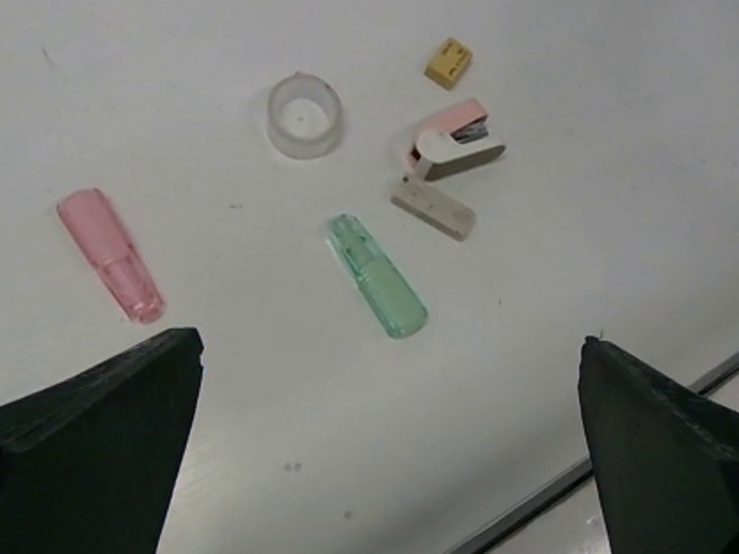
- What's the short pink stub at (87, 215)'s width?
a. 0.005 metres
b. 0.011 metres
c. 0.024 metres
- c. 0.024 metres
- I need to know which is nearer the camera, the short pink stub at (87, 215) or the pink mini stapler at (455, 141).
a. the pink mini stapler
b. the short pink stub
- b. the short pink stub
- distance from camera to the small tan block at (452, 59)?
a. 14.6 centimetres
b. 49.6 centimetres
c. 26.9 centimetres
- b. 49.6 centimetres
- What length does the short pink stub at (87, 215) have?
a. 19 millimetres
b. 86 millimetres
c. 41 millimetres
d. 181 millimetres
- b. 86 millimetres
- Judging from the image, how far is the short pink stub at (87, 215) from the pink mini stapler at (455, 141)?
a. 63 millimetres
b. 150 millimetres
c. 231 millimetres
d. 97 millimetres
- c. 231 millimetres
